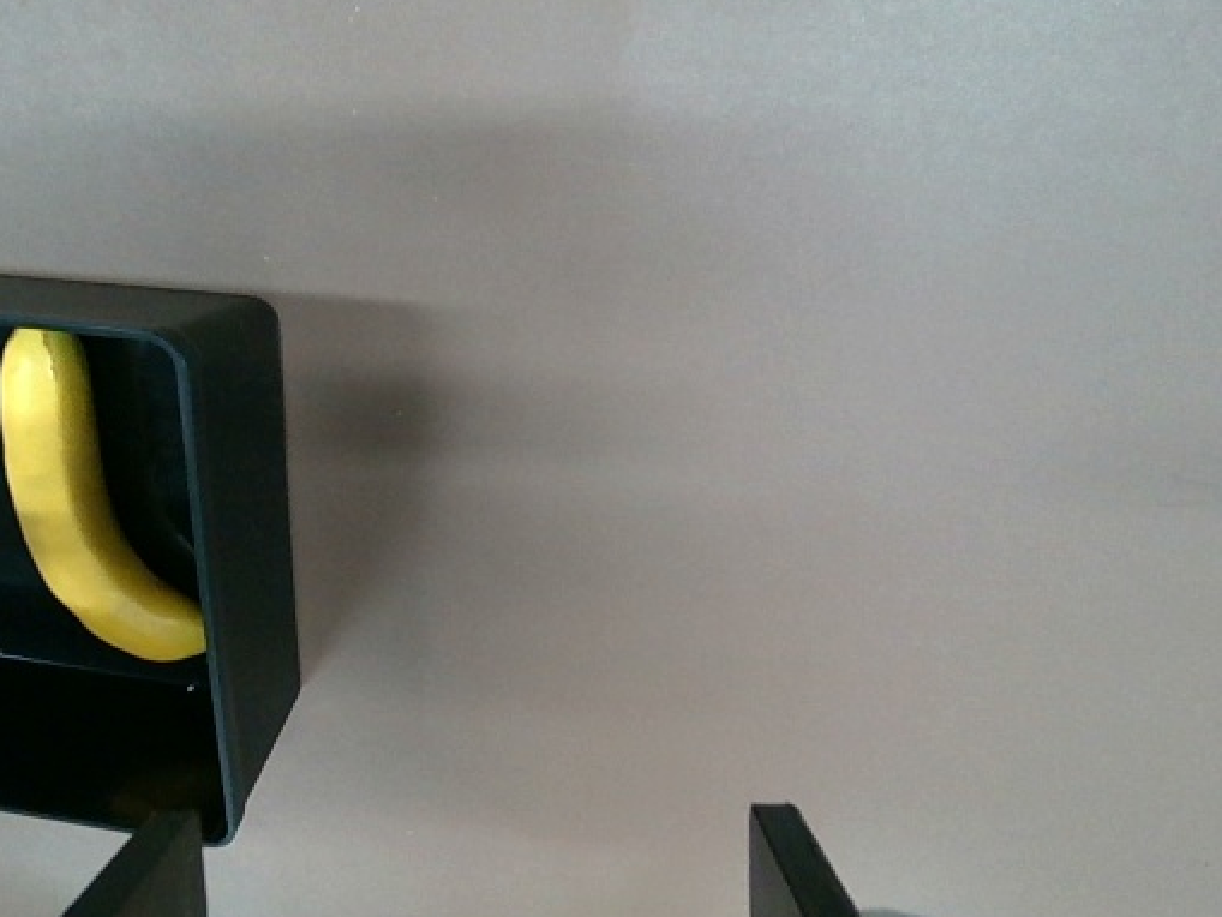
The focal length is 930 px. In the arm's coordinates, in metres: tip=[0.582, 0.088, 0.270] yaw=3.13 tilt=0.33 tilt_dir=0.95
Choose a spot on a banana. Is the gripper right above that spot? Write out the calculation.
Banana: at (92, 572)
Spot straight below the gripper: (625, 392)
Offset right in the image ≈ -0.255 m
Offset up in the image ≈ -0.092 m
Image right, in the arm's axes = (cos(yaw), sin(yaw)) = (cos(3.13), sin(3.13)) = (-1.000, 0.012)
Image up, in the arm's axes = (-sin(yaw), cos(yaw)) = (-0.012, -1.000)
Move = offset right × image right + offset up × image up = -0.255 × (-1.000, 0.012) + (-0.092) × (-0.012, -1.000) = (0.256, 0.089) m
Goal = tip + move = (0.582, 0.088) + (0.256, 0.089) = (0.838, 0.177) m
Distance to move = √(0.256² + 0.089²) = 0.271 m
Lined up (within 0.02 m)? 0.271 ≥ 0.02, so no
